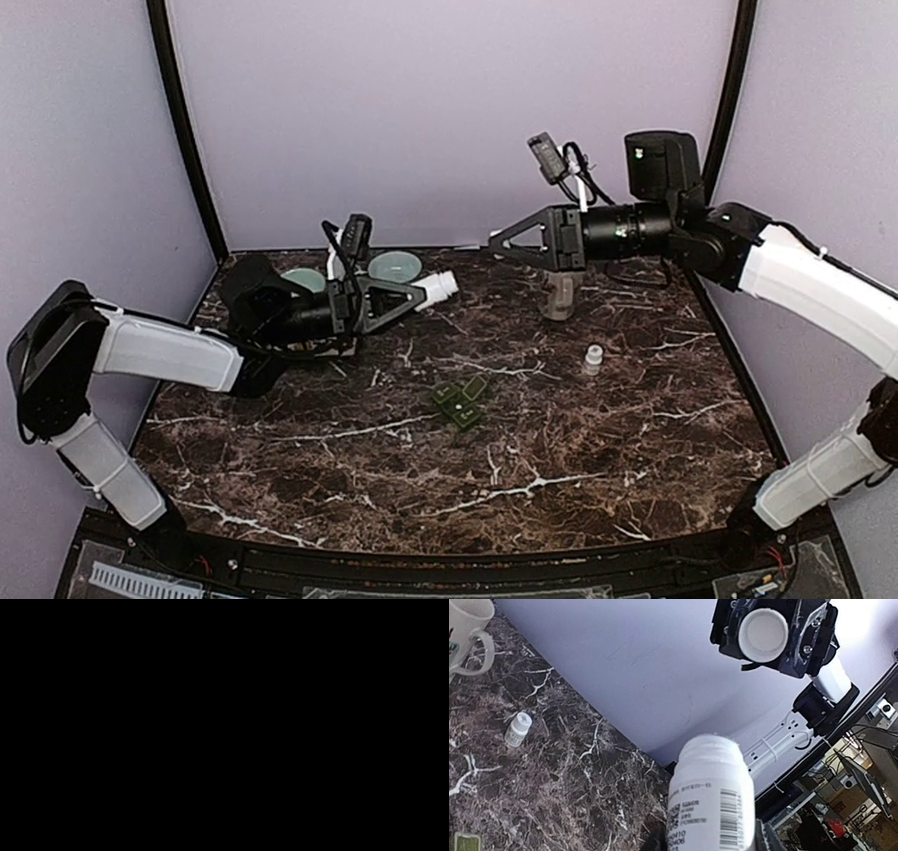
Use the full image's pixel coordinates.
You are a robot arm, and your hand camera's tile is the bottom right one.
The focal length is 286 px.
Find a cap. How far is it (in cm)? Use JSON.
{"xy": [767, 636], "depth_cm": 15.8}
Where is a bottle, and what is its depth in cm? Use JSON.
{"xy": [711, 814], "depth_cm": 8.1}
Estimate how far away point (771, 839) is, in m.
0.078
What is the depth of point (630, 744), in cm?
67.4
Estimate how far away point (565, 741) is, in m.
0.477
